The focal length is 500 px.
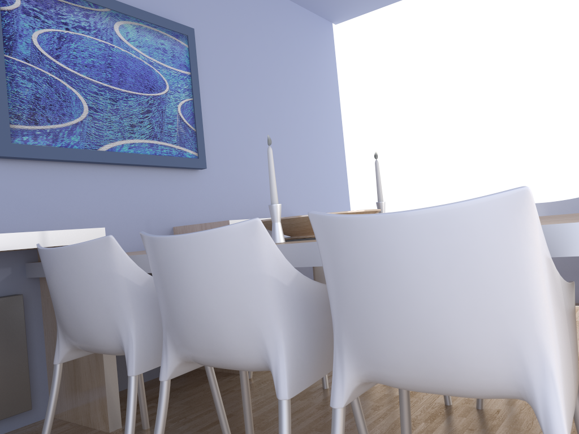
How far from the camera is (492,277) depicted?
2.78ft

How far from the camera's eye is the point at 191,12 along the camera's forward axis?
3300 mm

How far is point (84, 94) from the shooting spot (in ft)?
8.31

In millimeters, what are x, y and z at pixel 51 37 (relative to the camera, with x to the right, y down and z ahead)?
(-1149, -868, 2418)

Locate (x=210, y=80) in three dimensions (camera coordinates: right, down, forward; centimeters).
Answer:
(-54, -92, 338)

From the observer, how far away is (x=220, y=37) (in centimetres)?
350

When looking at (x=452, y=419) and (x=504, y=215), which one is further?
(x=452, y=419)

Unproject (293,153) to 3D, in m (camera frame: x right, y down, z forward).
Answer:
(0.03, -0.52, 4.09)

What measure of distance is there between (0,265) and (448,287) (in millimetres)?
2043

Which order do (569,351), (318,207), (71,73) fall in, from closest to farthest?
(569,351)
(71,73)
(318,207)

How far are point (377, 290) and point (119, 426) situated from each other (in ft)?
5.30

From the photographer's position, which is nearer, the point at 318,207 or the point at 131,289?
the point at 131,289

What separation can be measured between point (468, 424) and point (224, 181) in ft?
7.12

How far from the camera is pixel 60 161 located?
8.00 ft

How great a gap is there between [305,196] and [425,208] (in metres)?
3.31

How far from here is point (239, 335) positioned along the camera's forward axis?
122 cm

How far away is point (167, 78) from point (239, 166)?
815 millimetres

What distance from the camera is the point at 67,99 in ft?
8.05

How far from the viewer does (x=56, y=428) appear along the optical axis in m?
2.16

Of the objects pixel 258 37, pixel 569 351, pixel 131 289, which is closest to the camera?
pixel 569 351

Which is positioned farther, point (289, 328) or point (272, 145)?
point (272, 145)

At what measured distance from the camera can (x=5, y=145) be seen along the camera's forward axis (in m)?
2.20

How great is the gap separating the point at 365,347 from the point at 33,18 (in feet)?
7.39
